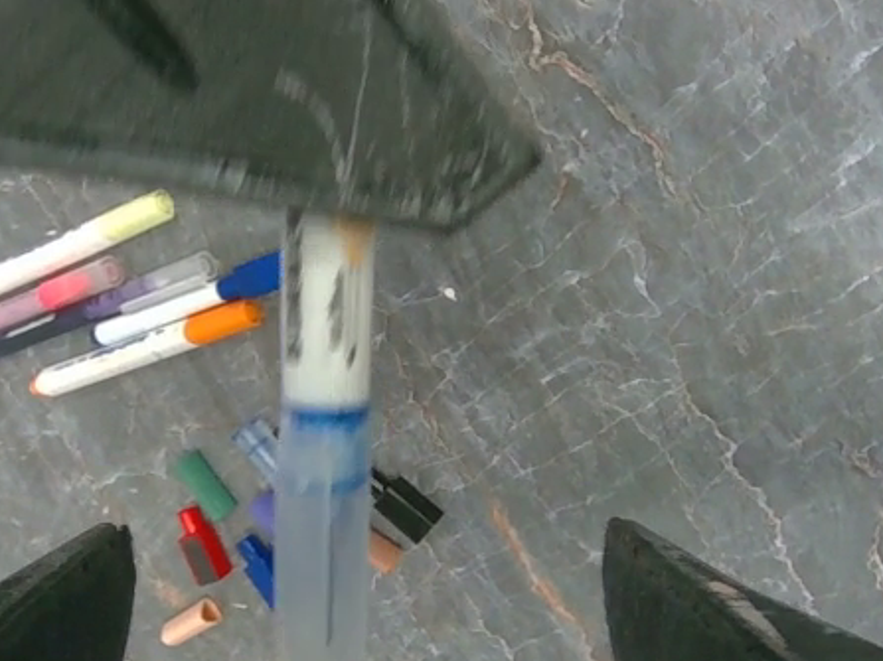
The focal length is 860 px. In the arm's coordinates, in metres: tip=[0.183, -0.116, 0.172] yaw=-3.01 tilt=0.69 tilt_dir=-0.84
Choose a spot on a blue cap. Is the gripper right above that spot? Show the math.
Blue cap: at (249, 281)
Where the gripper would land: (572, 349)
Gap right in the image ~ -0.121 m
Gap up in the image ~ 0.018 m
Image right, in the arm's axes = (cos(yaw), sin(yaw)) = (cos(-3.01), sin(-3.01)) = (-0.991, -0.131)
Image up, in the arm's axes = (-sin(yaw), cos(yaw)) = (0.131, -0.991)
Move = gap right * image right + gap up * image up = -0.121 * (-0.991, -0.131) + 0.018 * (0.131, -0.991) = (0.122, -0.002) m
New position = tip + move = (0.183, -0.116) + (0.122, -0.002) = (0.305, -0.118) m
Length of the move = sqrt(0.122**2 + (-0.002)**2) = 0.122 m
Lined up (within 0.02 m)? 0.122 >= 0.02, so no
